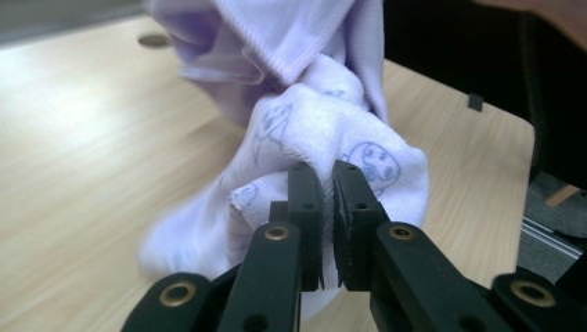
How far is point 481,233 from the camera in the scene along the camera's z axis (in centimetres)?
28.1

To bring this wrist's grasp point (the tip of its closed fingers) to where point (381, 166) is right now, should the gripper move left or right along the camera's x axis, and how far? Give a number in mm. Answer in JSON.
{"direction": "right", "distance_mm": 29}

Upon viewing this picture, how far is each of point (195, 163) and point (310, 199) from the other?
22.7cm

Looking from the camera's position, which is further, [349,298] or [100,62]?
[100,62]

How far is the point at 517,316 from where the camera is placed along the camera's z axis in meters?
0.051

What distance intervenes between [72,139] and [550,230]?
1.551m

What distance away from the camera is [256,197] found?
11.7 centimetres

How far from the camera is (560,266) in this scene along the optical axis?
107.0 centimetres

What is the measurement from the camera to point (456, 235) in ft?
0.900

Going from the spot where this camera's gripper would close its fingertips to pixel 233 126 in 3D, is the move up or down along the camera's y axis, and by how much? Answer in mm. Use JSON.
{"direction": "up", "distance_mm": 52}

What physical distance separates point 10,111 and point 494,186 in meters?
0.513

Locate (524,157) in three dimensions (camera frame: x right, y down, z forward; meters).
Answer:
(0.289, -0.012, 0.374)

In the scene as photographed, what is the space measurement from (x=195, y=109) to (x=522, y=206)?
14.57 inches

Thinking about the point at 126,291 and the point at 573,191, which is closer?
the point at 126,291

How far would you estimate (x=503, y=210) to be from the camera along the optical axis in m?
0.305

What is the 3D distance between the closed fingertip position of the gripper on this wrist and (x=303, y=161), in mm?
13

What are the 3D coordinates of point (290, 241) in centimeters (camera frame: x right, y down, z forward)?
(-0.1, 1.7, 6.8)

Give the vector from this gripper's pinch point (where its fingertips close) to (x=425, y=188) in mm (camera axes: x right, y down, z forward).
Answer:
(54, 3, 31)

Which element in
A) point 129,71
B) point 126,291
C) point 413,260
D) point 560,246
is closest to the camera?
point 413,260

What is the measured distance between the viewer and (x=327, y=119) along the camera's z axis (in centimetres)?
13.6

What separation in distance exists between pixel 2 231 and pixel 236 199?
0.213m

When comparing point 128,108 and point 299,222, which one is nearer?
point 299,222

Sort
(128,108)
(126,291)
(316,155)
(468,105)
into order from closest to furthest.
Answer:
(316,155) < (126,291) < (128,108) < (468,105)

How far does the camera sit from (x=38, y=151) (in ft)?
0.885

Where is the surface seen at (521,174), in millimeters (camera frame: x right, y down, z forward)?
(267, 10, 349)

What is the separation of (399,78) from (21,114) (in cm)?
48.1

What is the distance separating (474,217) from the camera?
29.3 centimetres
